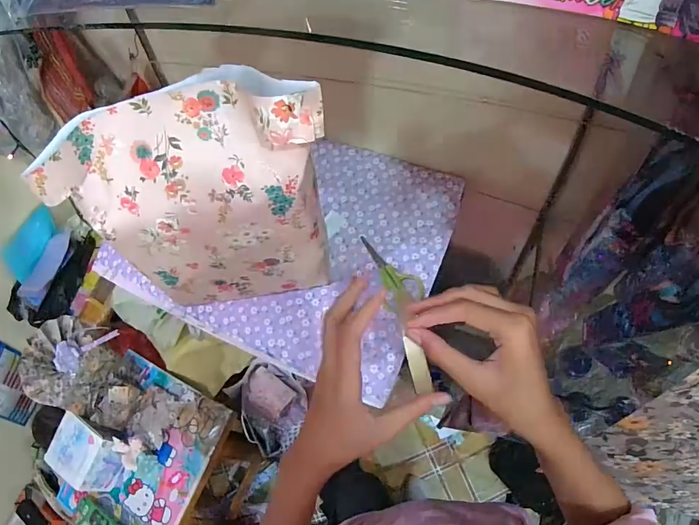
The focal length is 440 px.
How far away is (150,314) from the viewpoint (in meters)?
1.060

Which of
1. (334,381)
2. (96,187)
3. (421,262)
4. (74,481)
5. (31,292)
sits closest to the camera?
(334,381)

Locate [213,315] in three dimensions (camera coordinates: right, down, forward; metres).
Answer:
(-0.181, 0.071, 0.566)

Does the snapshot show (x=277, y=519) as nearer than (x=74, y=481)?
Yes

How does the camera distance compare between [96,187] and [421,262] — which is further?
[421,262]

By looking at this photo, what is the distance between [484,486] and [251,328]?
112.6 cm

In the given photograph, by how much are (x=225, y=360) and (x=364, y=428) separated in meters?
0.913

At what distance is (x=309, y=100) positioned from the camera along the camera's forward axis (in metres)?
0.291

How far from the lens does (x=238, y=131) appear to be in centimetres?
33.6

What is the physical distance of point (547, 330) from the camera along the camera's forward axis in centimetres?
64.8

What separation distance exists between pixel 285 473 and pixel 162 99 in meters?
0.323

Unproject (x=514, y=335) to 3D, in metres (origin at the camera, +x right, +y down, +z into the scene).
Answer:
(0.108, 0.048, 0.272)

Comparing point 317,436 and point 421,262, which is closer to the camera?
point 317,436

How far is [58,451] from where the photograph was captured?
78.8 cm

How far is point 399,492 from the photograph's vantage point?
129.5 centimetres

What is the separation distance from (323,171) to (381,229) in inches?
5.06

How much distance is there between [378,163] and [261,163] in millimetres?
300

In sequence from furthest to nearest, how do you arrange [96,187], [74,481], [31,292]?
[31,292] → [74,481] → [96,187]

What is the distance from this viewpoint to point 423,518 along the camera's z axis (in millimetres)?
450

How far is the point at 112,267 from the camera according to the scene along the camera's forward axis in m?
0.621

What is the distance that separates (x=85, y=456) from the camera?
78.5cm

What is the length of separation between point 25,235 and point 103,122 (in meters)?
1.130

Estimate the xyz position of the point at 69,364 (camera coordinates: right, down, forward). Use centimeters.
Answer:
(-60.1, 22.4, 78.6)
